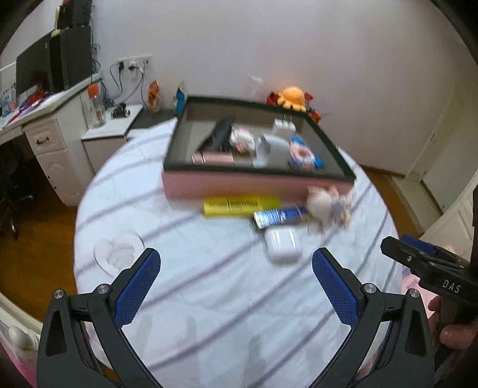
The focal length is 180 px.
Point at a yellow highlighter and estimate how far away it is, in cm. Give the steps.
Pixel: (244, 205)
Edges: (203, 206), (280, 206)
Apparent span = 280 - 203 = 77 px
Actual span ~ 10.1 cm
Depth = focal length * actual span / apparent span = 180 * 10.1 / 77 = 23.6 cm
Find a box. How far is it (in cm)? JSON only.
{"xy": [186, 179], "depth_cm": 21.2}
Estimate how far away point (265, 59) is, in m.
0.911
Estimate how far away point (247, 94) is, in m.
1.027
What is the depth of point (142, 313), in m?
0.135
